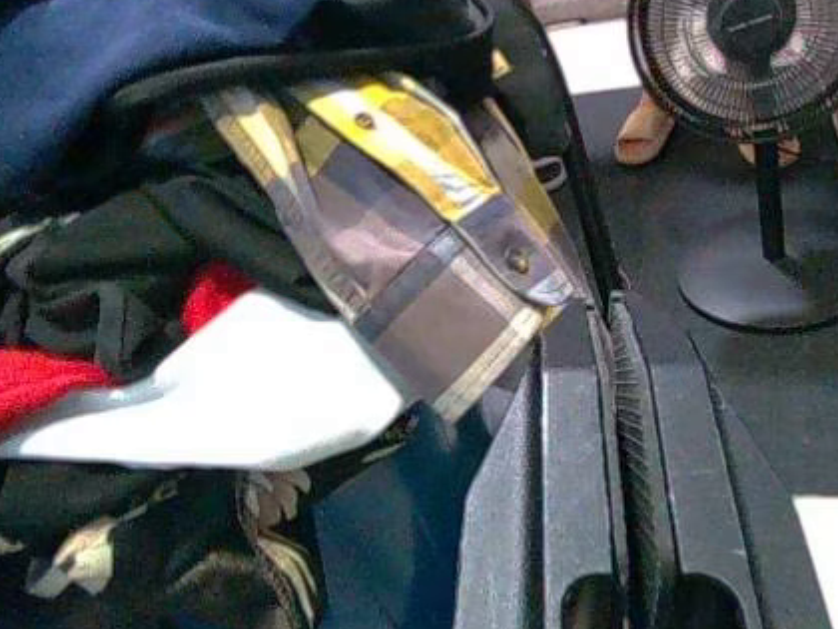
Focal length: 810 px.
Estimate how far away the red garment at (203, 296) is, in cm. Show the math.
Actual size ≈ 2.6 cm
Edges: (182, 314), (235, 271)
Size in pixels = √((235 - 182)² + (314 - 271)²) = 68 px
Distance = focal length · actual size / size in pixels = 810 · 2.6 / 68 = 31.0 cm
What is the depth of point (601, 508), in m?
0.072
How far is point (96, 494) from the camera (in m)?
0.275
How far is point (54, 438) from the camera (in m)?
0.277
